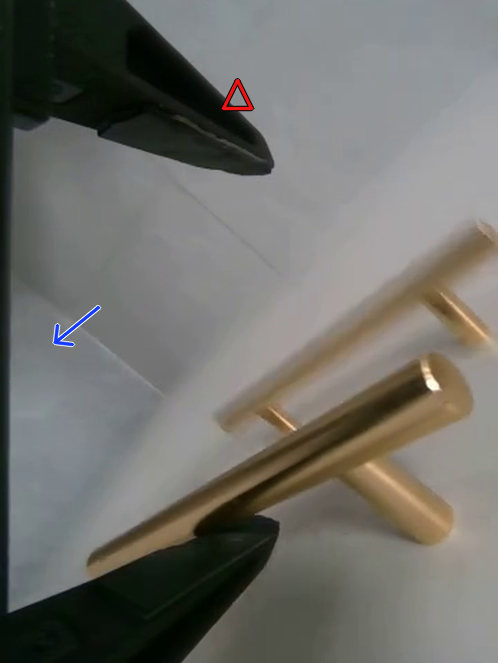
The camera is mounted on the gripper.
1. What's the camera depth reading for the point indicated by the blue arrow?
84.3 cm
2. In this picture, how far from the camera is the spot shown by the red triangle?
54.6 cm
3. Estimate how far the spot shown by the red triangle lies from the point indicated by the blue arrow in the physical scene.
55.4 cm
